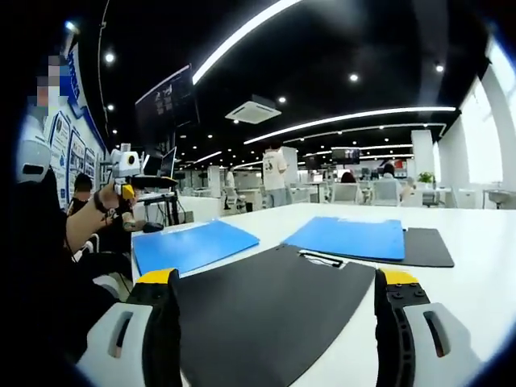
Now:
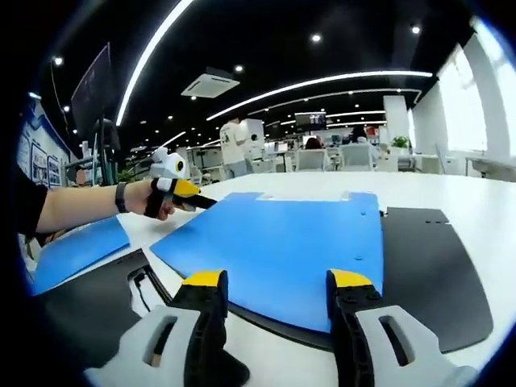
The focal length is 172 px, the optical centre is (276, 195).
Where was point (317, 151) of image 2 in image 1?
[351, 185]
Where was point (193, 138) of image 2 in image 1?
[228, 158]
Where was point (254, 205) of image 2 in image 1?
[340, 224]
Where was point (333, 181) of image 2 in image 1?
[375, 212]
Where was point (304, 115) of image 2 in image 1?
[340, 150]
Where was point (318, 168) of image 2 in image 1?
[351, 200]
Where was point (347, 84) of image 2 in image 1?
[379, 119]
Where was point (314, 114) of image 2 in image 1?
[349, 149]
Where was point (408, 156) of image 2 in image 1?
[432, 191]
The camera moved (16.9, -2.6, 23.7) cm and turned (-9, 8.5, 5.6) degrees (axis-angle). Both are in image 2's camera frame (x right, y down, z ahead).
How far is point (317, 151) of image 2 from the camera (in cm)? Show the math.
Same point in image 1: (351, 185)
Lens distortion: too large to triangulate
Depth by eye ~ 230.4 cm
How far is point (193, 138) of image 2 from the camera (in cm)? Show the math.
Same point in image 1: (228, 158)
Lens distortion: too large to triangulate
Depth by eye ~ 519.0 cm
